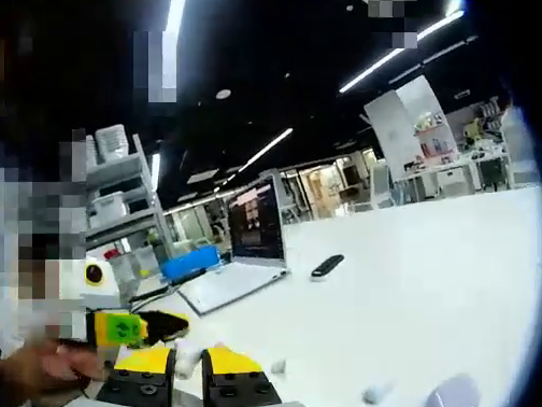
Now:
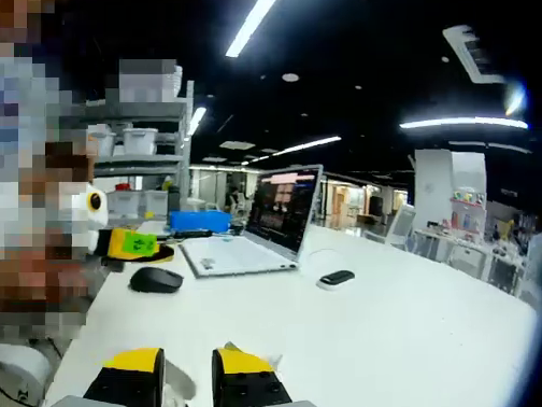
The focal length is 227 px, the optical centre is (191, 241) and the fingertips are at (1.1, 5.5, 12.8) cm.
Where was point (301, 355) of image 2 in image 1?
[308, 353]
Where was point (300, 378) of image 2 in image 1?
[308, 375]
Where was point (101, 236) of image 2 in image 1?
[88, 322]
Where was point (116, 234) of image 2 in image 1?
[99, 320]
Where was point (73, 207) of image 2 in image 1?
[71, 286]
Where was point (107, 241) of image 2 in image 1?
[92, 329]
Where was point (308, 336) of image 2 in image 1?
[309, 333]
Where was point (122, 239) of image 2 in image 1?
[104, 326]
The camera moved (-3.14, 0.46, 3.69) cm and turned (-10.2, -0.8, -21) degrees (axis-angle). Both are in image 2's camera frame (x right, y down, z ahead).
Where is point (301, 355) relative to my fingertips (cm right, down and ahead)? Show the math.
In image 1: (308, 353)
Lens distortion: too large to triangulate
Estimated depth: about 21.7 cm
Right of the camera: about 12.7 cm
Down from the camera: about 13.2 cm
Offset = (right, down, depth) - fingertips = (12.7, 13.2, 21.7) - (1.1, 5.5, 12.8) = (11.6, 7.7, 8.9) cm
Between the fingers? no
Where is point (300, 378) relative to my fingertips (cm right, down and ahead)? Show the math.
In image 1: (308, 375)
Lens distortion: too large to triangulate
Estimated depth: about 18.2 cm
Right of the camera: about 11.2 cm
Down from the camera: about 14.1 cm
Offset = (right, down, depth) - fingertips = (11.2, 14.1, 18.2) - (1.1, 5.5, 12.8) = (10.1, 8.6, 5.4) cm
Between the fingers? no
